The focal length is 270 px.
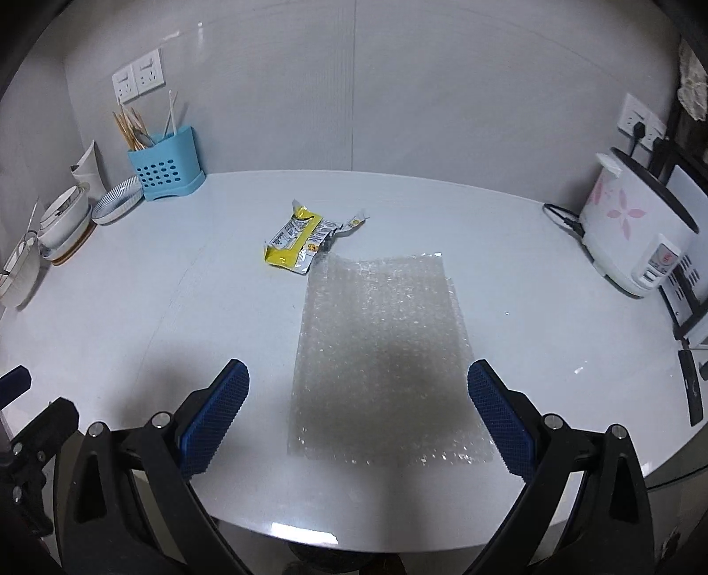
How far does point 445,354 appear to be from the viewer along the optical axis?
0.264 m

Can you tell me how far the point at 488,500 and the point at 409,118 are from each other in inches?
20.78

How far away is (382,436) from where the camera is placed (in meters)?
0.214

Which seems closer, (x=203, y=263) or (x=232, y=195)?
(x=203, y=263)

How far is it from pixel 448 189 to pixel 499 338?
1.001ft

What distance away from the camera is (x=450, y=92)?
0.341 metres

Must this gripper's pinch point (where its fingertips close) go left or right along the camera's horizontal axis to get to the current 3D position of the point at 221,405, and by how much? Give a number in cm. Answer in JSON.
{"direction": "left", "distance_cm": 5.0}

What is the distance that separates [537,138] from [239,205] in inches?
21.69

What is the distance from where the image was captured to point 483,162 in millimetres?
433

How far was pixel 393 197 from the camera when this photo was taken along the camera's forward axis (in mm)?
435

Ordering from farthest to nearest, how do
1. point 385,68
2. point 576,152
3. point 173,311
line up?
point 576,152, point 385,68, point 173,311

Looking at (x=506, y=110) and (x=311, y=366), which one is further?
(x=506, y=110)

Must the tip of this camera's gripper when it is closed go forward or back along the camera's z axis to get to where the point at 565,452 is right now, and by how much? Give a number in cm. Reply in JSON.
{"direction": "back", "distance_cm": 8.0}

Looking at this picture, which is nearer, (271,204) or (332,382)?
(332,382)

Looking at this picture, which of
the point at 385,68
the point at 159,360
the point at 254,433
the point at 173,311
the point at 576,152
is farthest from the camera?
the point at 576,152

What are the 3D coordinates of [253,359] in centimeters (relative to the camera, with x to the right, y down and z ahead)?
(-10.8, 7.1, 25.6)

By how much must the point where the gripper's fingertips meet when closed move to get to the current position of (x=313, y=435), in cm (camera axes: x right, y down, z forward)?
(-4.2, 9.2, 8.3)

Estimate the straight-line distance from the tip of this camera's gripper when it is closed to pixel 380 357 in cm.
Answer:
13.7

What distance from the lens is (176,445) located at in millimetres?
56

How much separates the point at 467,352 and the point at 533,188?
1.337 feet

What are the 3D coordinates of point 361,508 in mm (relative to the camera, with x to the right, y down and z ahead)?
(0, 182, 172)

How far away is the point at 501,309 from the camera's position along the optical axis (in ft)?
0.987

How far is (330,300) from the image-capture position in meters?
0.304

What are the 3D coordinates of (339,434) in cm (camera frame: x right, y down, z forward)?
(-1.9, 12.7, 21.4)

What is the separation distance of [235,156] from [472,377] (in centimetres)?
56.8

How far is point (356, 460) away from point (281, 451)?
0.066 m

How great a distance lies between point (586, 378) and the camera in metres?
0.238
